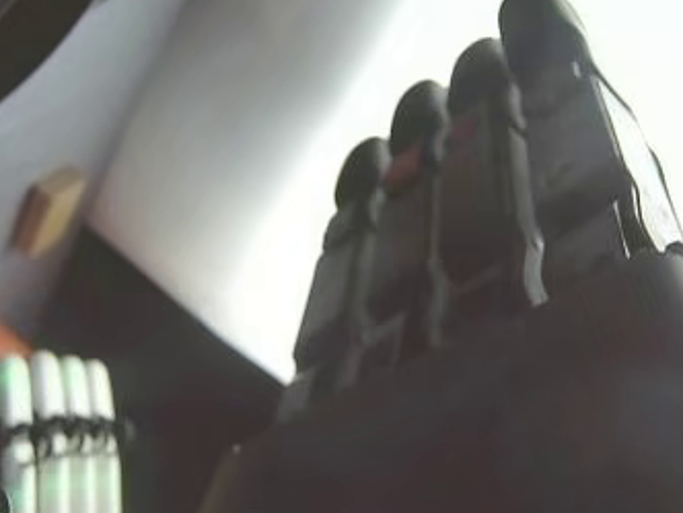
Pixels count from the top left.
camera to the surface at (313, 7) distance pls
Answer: 35.7 cm, roughly.
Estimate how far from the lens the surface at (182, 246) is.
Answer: 48.0 cm.
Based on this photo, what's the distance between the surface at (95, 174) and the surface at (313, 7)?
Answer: About 19.3 cm, straight-line.
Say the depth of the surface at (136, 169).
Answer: Close to 45.9 cm.
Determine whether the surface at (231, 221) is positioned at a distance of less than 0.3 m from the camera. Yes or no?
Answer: No.
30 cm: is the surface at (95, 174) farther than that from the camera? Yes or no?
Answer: Yes.
